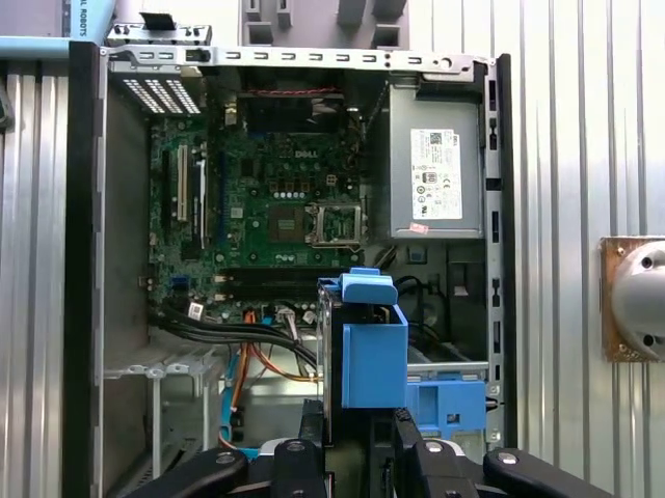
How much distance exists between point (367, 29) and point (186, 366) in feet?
1.445

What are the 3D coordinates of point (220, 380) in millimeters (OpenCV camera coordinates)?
(-110, 125, 404)

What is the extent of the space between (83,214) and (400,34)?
38.3cm

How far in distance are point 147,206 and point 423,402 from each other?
36.3 centimetres

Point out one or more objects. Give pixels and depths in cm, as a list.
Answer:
- blue bracket (373,348): 12.8 cm
- power supply (433,177): 35.0 cm

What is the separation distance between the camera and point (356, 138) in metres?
0.486

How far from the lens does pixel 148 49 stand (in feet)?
1.061

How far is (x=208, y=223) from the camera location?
0.410 meters

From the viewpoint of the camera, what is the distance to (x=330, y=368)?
0.133m

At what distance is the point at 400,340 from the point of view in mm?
128

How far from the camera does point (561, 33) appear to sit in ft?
1.732

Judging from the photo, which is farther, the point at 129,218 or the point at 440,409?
the point at 129,218

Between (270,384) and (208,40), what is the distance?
37.2cm

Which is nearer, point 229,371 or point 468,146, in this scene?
point 468,146

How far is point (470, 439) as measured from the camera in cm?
33.9

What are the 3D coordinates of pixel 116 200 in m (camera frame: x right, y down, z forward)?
(-0.212, -0.052, 0.401)

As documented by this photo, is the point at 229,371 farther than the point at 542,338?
No

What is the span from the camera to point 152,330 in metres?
0.470
